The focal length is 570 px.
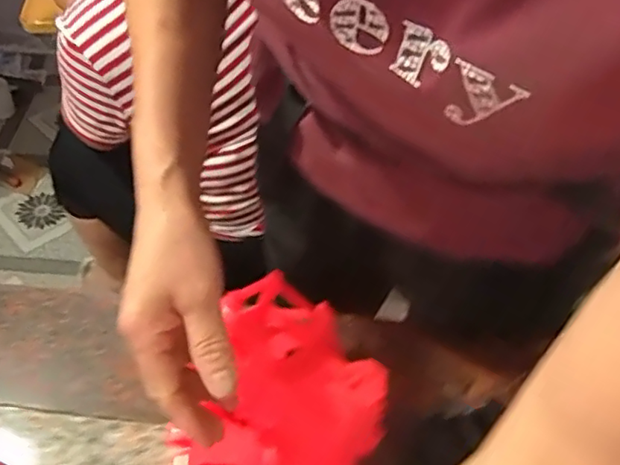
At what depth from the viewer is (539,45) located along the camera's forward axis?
182 millimetres

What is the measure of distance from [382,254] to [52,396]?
1.089 ft

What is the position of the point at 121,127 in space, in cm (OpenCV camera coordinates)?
(-26.7, -14.4, 78.9)

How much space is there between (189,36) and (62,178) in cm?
76.3

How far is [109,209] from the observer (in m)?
1.07

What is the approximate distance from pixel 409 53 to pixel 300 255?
0.32 m

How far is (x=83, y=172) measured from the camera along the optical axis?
104.2cm

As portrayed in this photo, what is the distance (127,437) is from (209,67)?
32.8 cm

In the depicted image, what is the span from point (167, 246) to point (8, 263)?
4.039 ft

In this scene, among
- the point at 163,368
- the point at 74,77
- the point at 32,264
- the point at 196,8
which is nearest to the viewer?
the point at 163,368

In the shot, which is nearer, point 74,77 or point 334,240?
point 334,240

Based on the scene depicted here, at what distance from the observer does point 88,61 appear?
72.8 centimetres

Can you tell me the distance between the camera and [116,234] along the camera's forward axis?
42.09 inches

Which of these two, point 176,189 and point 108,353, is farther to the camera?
point 108,353

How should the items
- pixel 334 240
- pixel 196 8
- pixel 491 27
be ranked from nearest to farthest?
pixel 491 27, pixel 196 8, pixel 334 240

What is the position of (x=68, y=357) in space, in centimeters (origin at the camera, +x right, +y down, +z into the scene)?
(-24.2, 12.5, 53.3)

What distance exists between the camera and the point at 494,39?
19.1 cm

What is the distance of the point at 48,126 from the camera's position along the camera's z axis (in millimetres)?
1679

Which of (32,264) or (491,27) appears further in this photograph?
(32,264)

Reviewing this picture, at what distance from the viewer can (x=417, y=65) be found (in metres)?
0.22

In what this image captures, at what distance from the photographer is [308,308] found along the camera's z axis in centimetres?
51.6

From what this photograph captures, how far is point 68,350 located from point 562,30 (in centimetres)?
50.8

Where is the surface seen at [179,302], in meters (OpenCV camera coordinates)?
(-0.073, 0.039, 0.304)
